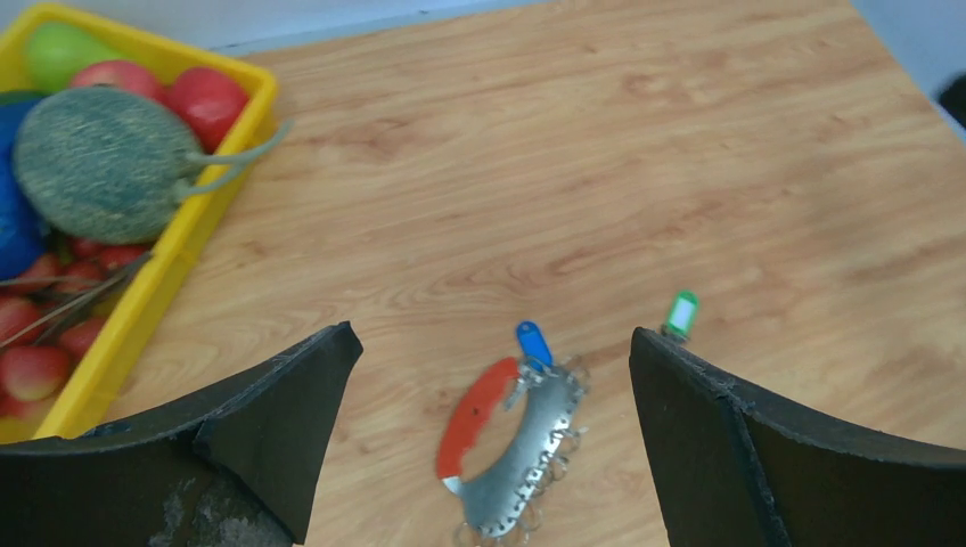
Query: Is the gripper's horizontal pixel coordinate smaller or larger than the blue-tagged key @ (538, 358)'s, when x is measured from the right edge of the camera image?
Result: larger
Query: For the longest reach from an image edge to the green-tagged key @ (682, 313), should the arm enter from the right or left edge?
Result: left
